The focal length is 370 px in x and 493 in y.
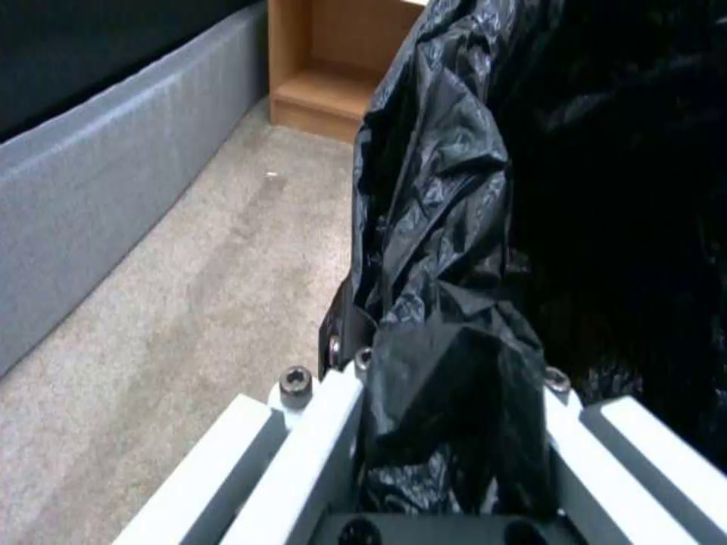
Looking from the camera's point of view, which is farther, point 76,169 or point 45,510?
point 76,169

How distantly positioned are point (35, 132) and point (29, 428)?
0.865ft

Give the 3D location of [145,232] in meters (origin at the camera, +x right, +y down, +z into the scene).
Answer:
(-0.372, -0.050, 0.632)

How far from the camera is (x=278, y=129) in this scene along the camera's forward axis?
0.949 m

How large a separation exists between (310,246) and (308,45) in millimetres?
634

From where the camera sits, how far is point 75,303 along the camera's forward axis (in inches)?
20.45

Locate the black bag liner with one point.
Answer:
(454, 319)

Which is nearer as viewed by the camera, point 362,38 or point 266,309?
point 266,309

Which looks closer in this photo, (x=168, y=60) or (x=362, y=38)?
(x=168, y=60)

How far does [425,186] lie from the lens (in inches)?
5.39

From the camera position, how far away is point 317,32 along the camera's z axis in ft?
3.679

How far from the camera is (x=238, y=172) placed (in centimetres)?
79.9

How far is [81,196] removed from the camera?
499 millimetres

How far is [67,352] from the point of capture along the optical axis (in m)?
0.481

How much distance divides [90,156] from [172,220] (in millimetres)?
178

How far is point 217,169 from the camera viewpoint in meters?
0.795

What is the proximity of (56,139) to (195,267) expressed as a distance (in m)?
0.219

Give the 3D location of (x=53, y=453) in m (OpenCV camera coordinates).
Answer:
(-0.340, 0.150, 0.405)
